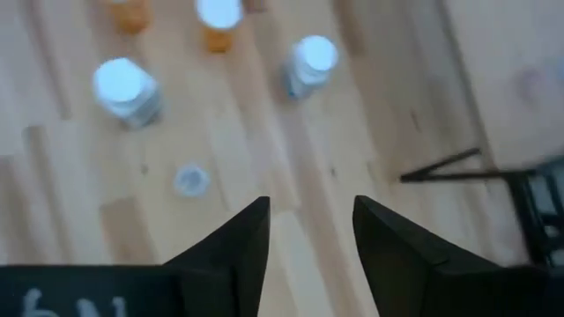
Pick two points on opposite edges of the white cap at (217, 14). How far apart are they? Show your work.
Physical span ≈ 4.5 cm
Opposite edges: (198, 14), (242, 14)
Apparent span = 242 - 198 = 44 px
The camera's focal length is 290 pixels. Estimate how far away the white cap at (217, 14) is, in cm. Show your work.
Distance from the camera = focal length · physical span / apparent span = 290 · 4.5 / 44 = 29.7 cm
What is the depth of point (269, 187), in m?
0.361
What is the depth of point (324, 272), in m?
0.372
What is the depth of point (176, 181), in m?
0.333
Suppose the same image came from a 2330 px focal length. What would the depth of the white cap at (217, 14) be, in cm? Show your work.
Distance from the camera = focal length · physical span / apparent span = 2330 · 4.5 / 44 = 238.3 cm
